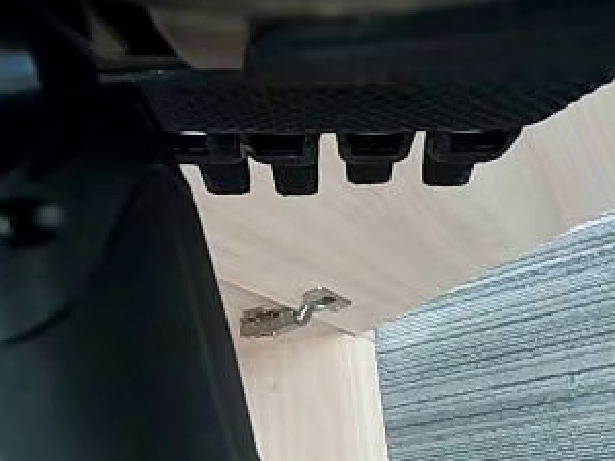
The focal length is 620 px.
Prompt: the depth at the spot at [121, 181] (m)?
Response: 0.055

Prompt: How far apart are the spot at [548, 423] and the spot at [220, 126] in real space, point to point (m)?
Response: 0.630

Prompt: Distance from camera to the spot at [220, 126] minus distance to the spot at [83, 332]: what is it (m)?
Response: 0.027

